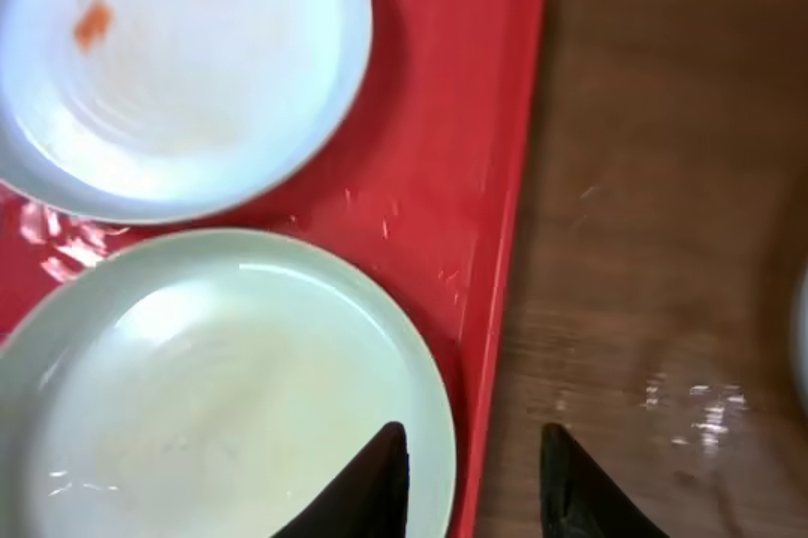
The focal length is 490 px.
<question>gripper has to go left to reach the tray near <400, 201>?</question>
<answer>Yes.</answer>
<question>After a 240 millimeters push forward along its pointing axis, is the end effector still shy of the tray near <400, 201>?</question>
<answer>No.</answer>
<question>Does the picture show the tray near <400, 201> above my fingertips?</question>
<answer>Yes.</answer>
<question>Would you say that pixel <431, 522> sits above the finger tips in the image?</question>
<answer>No.</answer>
